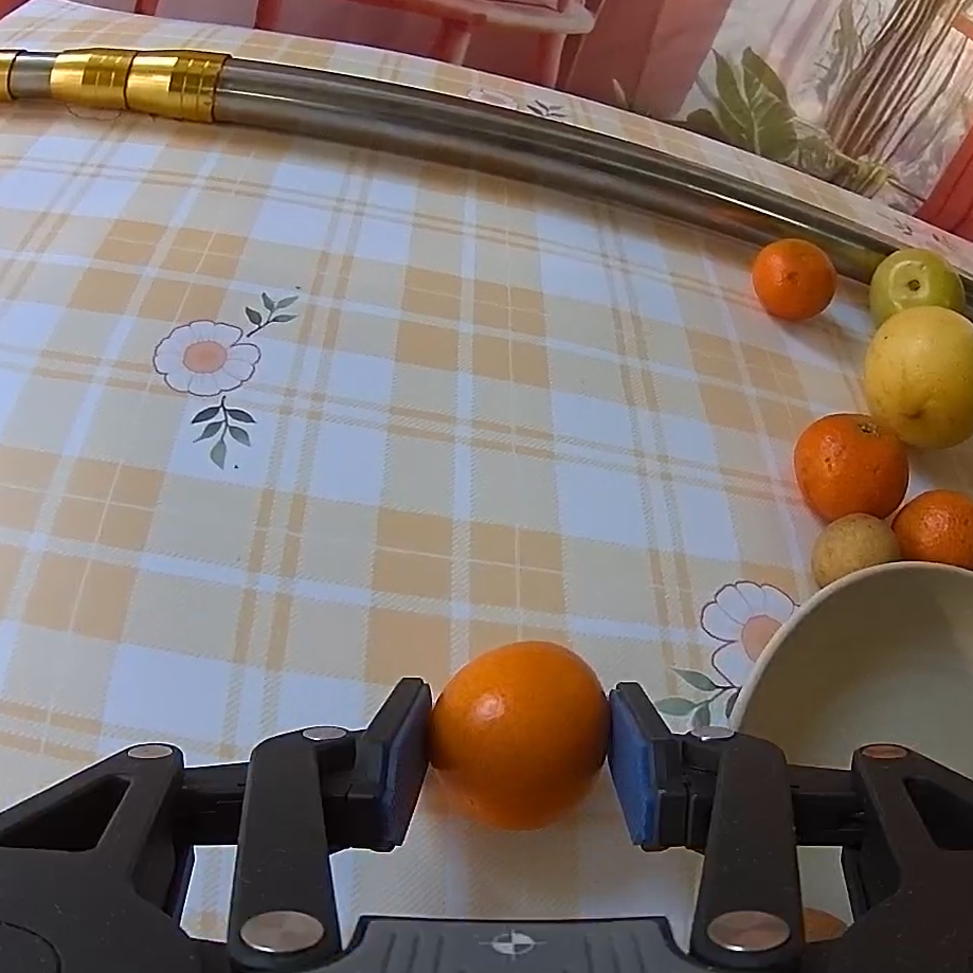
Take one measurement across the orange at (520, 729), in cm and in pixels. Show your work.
Actual size ≈ 3.4 cm
Edge pixels: (520, 642), (520, 830)
Size in pixels = 830 - 642 = 188 px
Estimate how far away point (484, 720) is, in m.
0.130
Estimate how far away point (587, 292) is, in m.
0.284
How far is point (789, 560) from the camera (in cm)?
23.4
